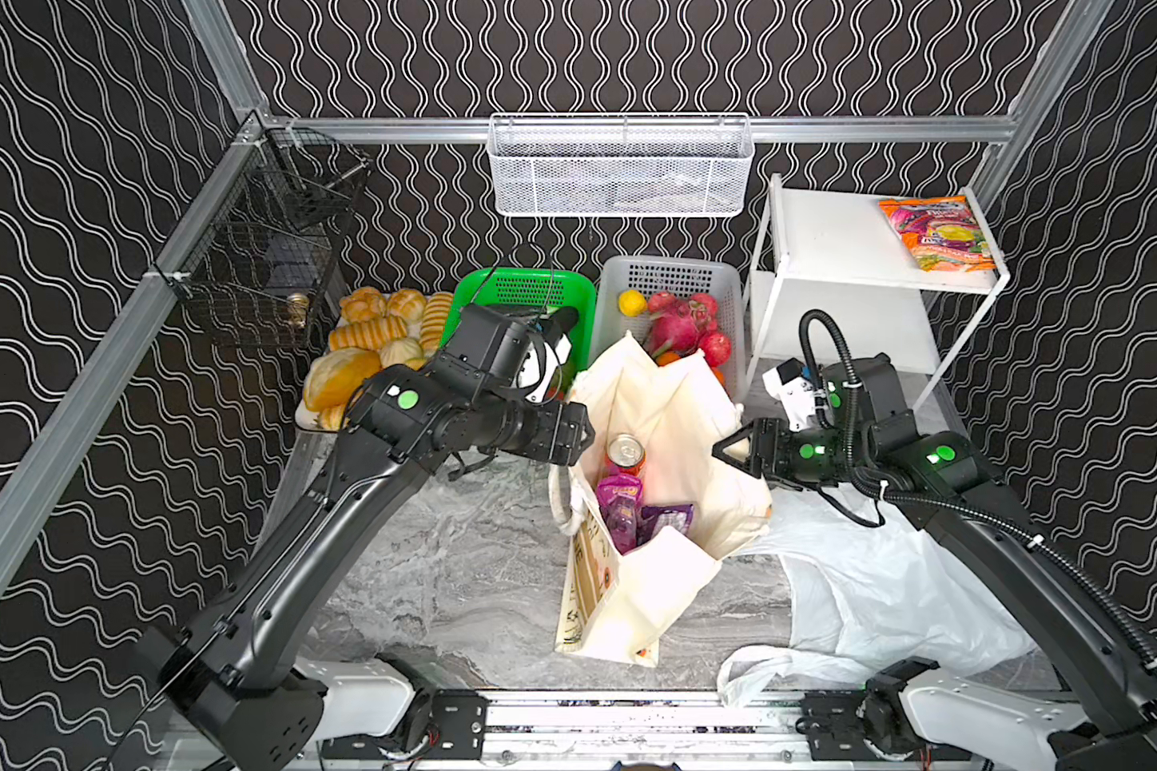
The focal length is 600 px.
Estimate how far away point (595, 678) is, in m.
0.804
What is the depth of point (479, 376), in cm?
50.5
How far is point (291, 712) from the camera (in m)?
0.425
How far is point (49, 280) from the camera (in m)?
0.583
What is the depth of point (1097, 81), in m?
0.810
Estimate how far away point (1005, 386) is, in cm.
97.9
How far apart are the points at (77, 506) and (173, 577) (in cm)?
19.1
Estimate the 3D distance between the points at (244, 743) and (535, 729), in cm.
46.6
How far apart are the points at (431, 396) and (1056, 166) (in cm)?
96.6
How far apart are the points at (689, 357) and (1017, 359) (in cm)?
57.9
